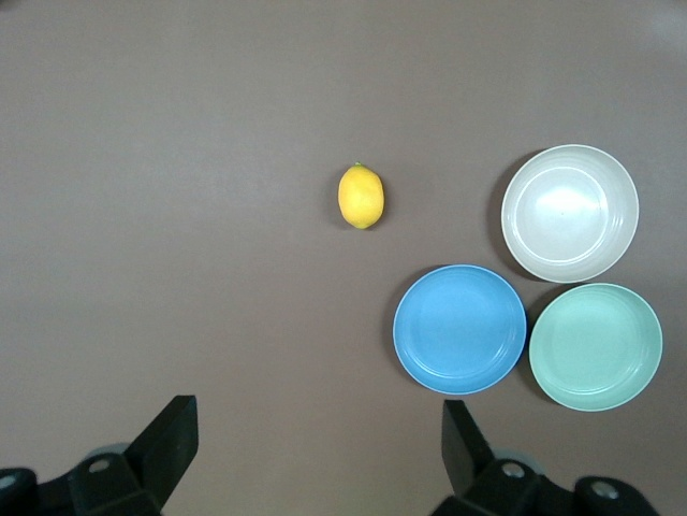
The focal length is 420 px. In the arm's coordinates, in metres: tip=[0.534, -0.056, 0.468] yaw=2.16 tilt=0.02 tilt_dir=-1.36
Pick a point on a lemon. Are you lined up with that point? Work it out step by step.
Lemon: pixel (362, 196)
Where the gripper would land: (345, 278)
Offset right in the picture ≈ 0.026 m
Offset up in the picture ≈ 0.118 m
Picture right, in the arm's axes = (cos(yaw), sin(yaw)) = (cos(2.16), sin(2.16)) = (-0.556, 0.831)
Picture up, in the arm's axes = (-sin(yaw), cos(yaw)) = (-0.831, -0.556)
Move = offset right × picture right + offset up × picture up = 0.026 × (-0.556, 0.831) + 0.118 × (-0.831, -0.556) = (-0.113, -0.044) m
Goal = tip + move = (0.534, -0.056) + (-0.113, -0.044) = (0.421, -0.100) m
Distance to move = √((-0.113)² + (-0.044)²) = 0.121 m
Lined up (within 0.02 m)? 0.121 ≥ 0.02, so no
